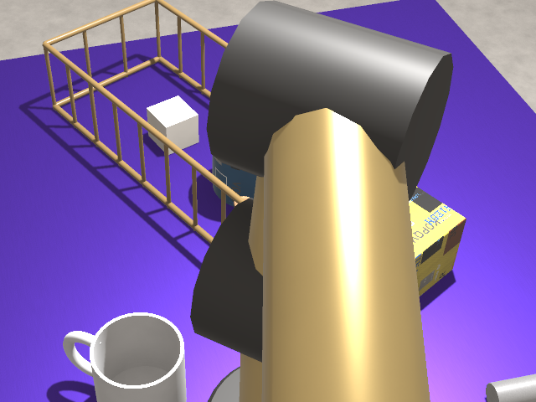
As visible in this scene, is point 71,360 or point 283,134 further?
point 71,360

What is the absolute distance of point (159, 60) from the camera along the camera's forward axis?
1.171 meters

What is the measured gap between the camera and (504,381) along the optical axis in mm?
798

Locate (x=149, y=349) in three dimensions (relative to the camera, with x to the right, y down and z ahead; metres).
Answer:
(-0.107, 0.135, 0.802)

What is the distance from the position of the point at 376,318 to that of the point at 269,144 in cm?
14.0

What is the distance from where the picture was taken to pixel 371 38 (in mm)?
513

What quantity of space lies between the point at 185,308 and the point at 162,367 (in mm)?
78

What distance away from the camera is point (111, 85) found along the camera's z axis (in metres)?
1.137

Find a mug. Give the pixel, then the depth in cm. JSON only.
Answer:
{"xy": [133, 359], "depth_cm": 81.0}

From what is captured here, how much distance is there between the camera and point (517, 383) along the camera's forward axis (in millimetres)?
794

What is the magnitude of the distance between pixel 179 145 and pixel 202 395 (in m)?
0.343

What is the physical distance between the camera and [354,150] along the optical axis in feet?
1.569

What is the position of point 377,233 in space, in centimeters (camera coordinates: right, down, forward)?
(5.6, 1.6, 45.1)

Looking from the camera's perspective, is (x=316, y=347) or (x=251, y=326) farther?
(x=251, y=326)

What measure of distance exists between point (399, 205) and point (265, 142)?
0.299 ft

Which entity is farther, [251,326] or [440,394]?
[440,394]

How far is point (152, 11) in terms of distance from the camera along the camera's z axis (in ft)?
8.810

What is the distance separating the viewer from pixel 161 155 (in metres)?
1.041
